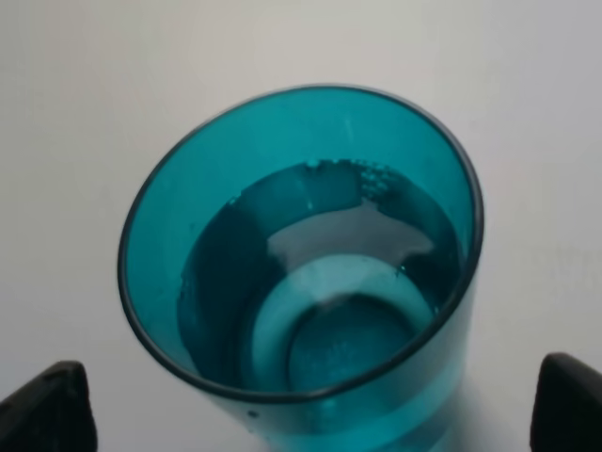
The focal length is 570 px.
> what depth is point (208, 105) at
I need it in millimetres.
259
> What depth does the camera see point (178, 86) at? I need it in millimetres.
270
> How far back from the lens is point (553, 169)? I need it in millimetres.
206
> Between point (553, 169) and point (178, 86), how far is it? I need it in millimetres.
167
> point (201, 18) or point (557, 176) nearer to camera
point (557, 176)
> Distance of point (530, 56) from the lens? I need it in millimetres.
232
